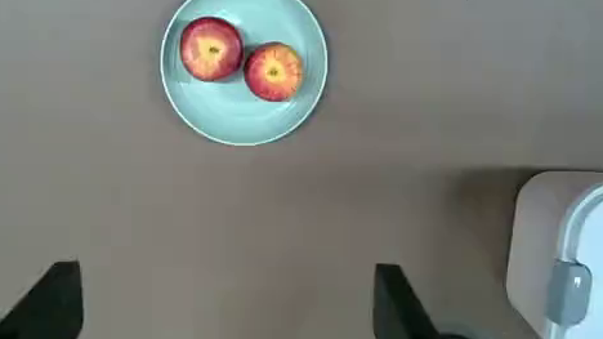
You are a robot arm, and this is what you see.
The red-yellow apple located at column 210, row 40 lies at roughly 54.3 centimeters from the camera.
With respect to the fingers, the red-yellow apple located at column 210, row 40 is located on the left.
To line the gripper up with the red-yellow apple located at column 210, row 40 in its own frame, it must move 7.5 centimeters up.
